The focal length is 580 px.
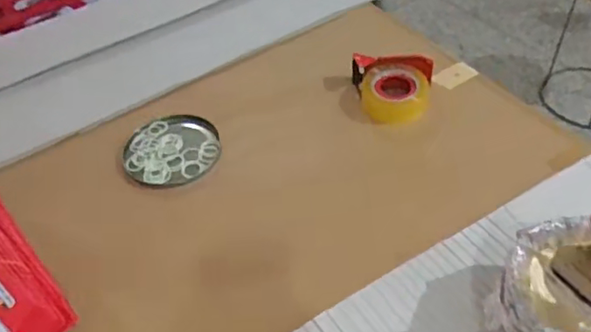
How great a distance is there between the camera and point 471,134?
0.876 metres

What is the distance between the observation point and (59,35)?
48.68 inches

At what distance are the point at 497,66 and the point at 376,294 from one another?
1.892 meters

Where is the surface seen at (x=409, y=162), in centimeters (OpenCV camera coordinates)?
(17.5, -0.5, 89.2)

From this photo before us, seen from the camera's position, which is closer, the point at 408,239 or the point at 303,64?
the point at 408,239

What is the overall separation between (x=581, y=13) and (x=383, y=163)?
209.9cm

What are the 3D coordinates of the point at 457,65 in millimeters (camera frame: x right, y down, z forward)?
(317, -196, 1140)

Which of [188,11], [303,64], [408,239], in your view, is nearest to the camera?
[408,239]

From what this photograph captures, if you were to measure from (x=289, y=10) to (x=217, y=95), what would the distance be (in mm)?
395

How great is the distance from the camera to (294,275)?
83.8 cm

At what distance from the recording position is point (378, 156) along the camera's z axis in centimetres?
91.7

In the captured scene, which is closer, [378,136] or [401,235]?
[401,235]

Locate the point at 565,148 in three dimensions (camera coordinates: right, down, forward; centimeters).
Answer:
(43.7, -2.9, 94.4)

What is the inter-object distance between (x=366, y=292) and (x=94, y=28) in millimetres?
867

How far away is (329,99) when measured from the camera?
108.7 cm

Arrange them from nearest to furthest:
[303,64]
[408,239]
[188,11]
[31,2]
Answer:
[408,239] → [303,64] → [188,11] → [31,2]

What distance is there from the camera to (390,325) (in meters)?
0.755

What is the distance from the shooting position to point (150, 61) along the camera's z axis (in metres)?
1.353

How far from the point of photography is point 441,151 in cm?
88.2

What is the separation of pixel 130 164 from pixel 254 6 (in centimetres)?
60.6

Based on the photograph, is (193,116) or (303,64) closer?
(193,116)

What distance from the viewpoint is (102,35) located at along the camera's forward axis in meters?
1.292

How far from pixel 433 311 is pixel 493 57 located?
77.82 inches
